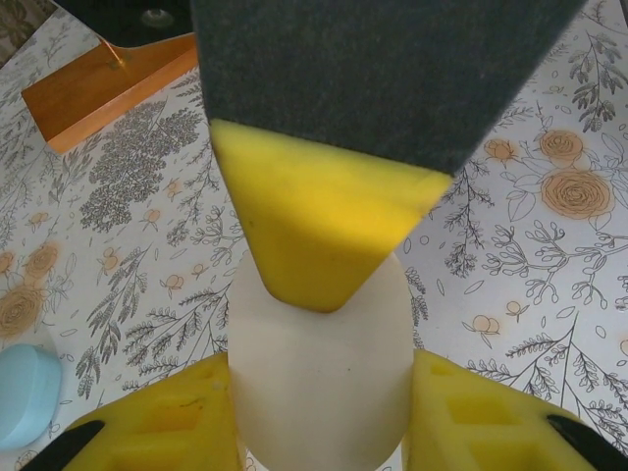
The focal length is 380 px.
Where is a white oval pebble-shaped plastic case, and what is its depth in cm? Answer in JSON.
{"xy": [321, 382], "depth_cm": 7.8}
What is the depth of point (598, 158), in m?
0.248
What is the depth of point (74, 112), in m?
0.381
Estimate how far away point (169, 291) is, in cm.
26.6
